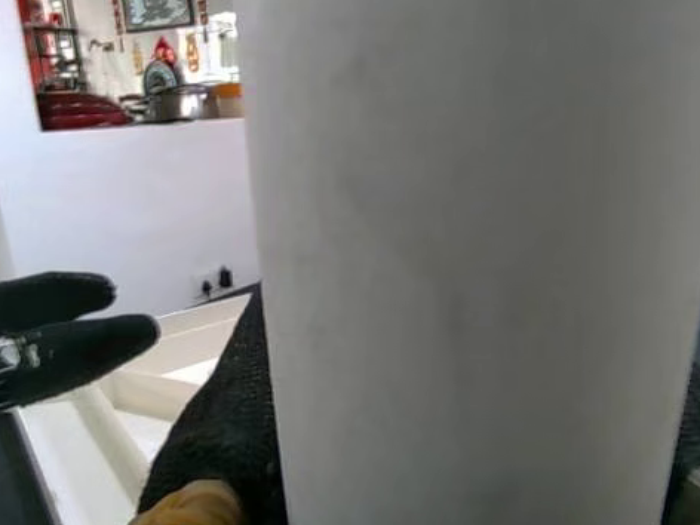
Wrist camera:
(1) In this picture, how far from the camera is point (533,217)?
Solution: about 1.9 inches
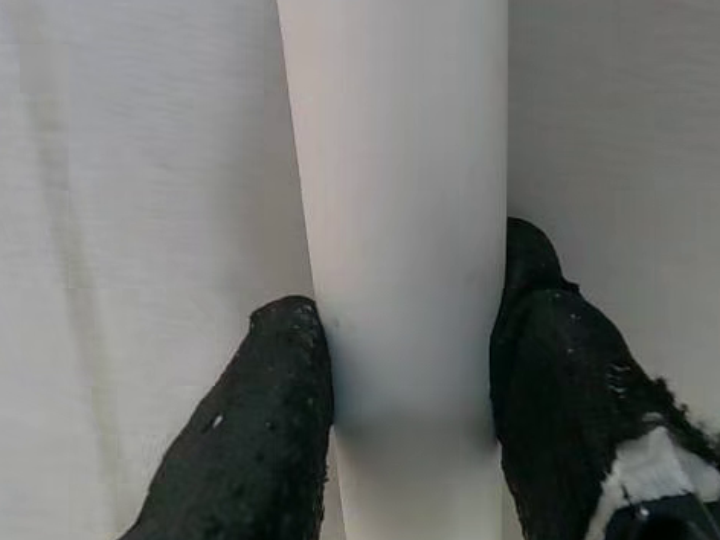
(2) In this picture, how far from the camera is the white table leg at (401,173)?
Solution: about 2.9 inches
